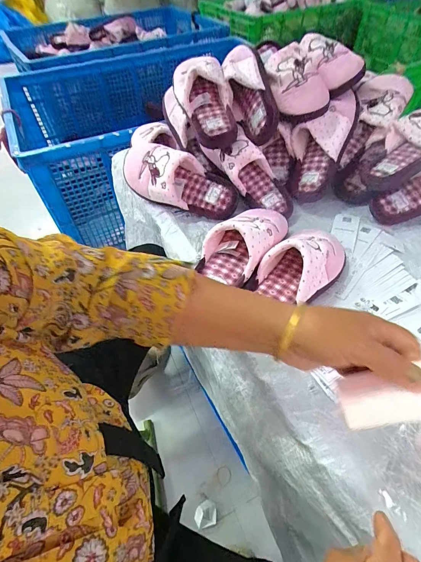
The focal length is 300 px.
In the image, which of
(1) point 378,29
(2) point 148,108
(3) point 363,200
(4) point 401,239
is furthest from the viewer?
(1) point 378,29

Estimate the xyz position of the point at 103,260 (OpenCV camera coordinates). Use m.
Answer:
(-0.105, -0.021, 0.292)

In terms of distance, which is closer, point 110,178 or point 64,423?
point 64,423

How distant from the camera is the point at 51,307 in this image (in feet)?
0.84

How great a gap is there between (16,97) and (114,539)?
1.35 metres

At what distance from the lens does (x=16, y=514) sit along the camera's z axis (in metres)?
0.17

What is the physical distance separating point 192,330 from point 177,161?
36.9 cm

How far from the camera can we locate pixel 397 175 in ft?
1.74

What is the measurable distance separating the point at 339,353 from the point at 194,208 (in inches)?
15.58

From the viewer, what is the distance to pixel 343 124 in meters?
0.55

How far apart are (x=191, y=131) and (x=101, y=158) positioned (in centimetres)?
33.4

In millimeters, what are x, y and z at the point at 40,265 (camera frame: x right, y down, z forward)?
(-135, -12, 235)

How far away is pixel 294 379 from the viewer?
370 mm

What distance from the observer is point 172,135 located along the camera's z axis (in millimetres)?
647

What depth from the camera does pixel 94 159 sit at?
2.610 feet

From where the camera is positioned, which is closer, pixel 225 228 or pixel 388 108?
pixel 225 228

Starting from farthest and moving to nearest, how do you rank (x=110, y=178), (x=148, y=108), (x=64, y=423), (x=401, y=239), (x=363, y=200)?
1. (x=148, y=108)
2. (x=110, y=178)
3. (x=363, y=200)
4. (x=401, y=239)
5. (x=64, y=423)

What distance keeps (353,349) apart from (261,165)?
0.41 m

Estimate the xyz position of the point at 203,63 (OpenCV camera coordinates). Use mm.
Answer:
(-14, -400, 545)

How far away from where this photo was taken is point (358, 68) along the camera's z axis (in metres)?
0.54

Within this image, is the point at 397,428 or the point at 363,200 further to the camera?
the point at 363,200

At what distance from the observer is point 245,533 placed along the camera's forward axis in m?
0.67

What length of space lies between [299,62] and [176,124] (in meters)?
0.26
